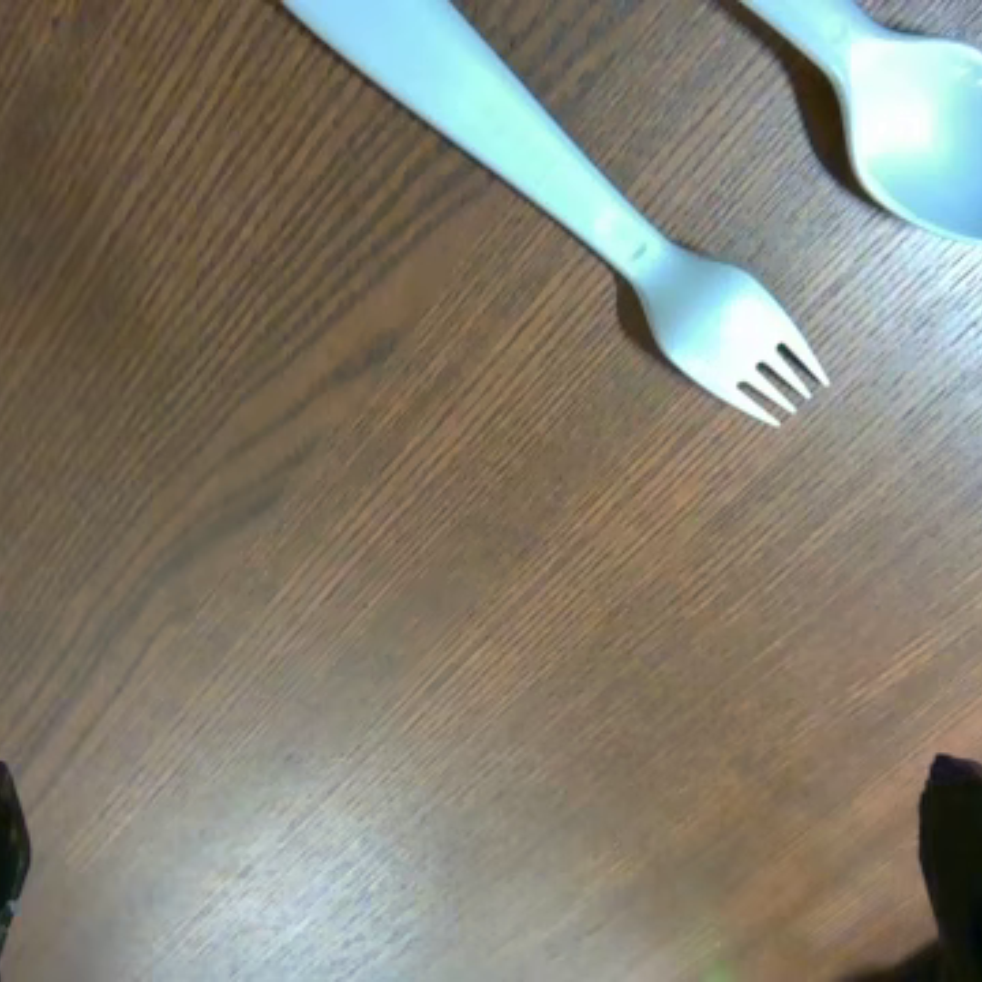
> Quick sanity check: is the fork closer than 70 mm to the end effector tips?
no
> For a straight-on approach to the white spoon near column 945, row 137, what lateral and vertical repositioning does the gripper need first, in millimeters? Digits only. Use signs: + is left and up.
-104, 62
